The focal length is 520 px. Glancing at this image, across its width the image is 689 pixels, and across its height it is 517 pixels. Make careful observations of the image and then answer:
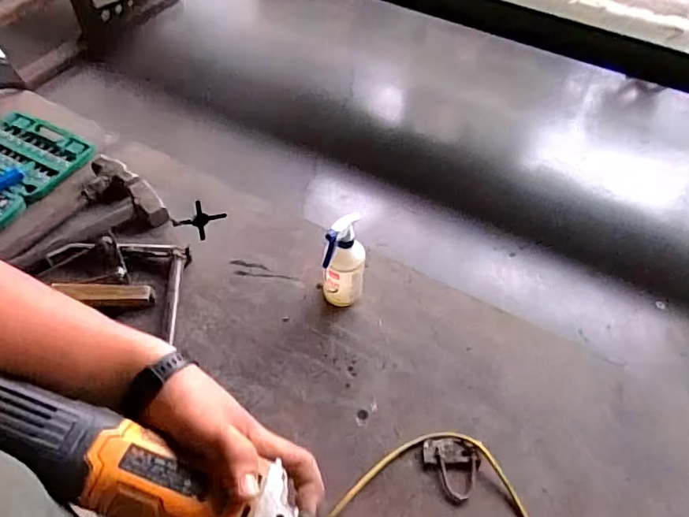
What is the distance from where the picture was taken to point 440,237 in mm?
1911

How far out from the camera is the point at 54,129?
1239 mm

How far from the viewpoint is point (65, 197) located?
111.9 cm

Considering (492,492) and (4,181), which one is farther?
(4,181)

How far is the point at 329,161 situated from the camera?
2.271 metres

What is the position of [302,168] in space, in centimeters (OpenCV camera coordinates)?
(-18.9, -40.4, 233.4)

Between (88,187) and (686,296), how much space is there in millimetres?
1827

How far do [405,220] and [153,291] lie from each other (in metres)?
1.168

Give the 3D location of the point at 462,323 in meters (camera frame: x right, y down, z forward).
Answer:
(0.217, 0.120, 0.961)

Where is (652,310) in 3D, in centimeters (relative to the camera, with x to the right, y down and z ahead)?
(100.8, 16.9, 170.9)

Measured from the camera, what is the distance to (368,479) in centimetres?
79.8

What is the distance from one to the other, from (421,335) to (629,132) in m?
2.021

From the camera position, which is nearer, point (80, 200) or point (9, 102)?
point (80, 200)

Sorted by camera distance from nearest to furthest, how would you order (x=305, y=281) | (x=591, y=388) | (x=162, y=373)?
(x=162, y=373) < (x=591, y=388) < (x=305, y=281)

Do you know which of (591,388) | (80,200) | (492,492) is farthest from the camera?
(80,200)

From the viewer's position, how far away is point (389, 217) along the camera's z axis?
6.499ft

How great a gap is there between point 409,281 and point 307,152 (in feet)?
4.703

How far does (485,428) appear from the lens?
85.0 cm

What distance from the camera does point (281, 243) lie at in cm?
105.5

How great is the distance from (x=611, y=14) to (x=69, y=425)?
74.93 inches

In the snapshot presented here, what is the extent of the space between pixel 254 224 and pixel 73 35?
6.183 feet

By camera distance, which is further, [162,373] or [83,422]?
[162,373]

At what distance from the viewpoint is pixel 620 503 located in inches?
31.25
